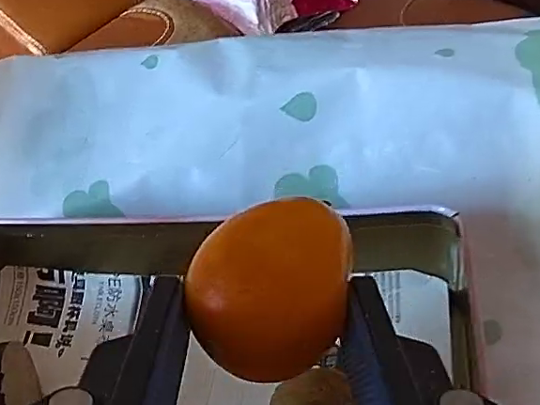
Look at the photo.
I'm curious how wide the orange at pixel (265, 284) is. 3.3 centimetres
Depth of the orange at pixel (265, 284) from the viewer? 11.0 centimetres
